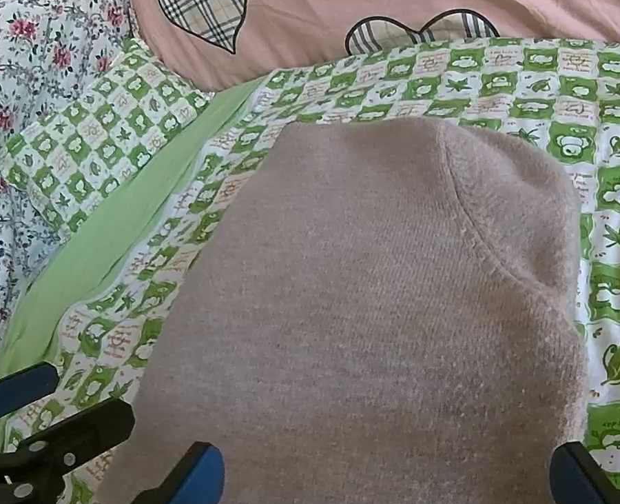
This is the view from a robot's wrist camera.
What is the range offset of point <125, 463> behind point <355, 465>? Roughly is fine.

around 5 cm

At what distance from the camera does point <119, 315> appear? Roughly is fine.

around 37 cm

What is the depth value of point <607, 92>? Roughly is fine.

around 30 cm

